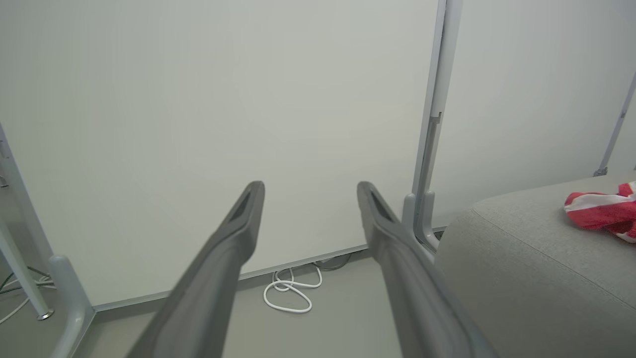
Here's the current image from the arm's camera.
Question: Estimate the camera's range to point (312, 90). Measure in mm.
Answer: 585 millimeters.

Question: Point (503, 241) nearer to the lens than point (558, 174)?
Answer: Yes.

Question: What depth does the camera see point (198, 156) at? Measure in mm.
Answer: I'd say 553 millimeters.

